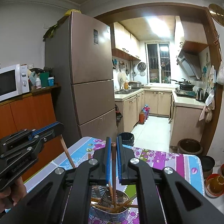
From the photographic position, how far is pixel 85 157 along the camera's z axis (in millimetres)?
550

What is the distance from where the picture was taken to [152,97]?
2.831 metres

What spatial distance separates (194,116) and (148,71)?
2411mm

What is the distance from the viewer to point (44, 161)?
839mm

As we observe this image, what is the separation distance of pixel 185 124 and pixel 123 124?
102.2 centimetres

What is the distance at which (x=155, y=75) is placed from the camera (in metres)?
3.123

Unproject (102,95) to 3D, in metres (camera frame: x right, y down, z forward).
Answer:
(-0.097, -0.170, 1.105)

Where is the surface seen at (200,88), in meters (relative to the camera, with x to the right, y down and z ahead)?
(1.403, -0.382, 1.279)

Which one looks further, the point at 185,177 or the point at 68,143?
the point at 68,143

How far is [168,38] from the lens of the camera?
7.623 feet

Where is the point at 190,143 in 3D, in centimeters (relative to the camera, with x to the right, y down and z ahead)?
(112.2, 44.6, 121.8)

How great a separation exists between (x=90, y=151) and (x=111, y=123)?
708mm

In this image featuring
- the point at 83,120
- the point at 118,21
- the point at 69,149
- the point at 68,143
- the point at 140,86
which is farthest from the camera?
the point at 140,86

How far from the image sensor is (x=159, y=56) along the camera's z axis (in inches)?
112.36

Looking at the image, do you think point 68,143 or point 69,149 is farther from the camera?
point 68,143

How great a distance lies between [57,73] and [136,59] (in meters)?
2.648

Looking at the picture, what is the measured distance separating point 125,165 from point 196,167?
0.547m

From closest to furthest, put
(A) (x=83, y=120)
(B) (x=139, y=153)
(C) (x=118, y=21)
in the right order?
(B) (x=139, y=153) → (A) (x=83, y=120) → (C) (x=118, y=21)

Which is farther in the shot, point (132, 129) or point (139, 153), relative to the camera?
point (132, 129)

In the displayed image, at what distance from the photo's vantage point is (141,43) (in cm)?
285.9

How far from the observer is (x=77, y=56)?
2.532 feet

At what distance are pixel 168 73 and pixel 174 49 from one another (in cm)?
84.7

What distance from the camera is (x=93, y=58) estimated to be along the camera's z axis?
921 millimetres
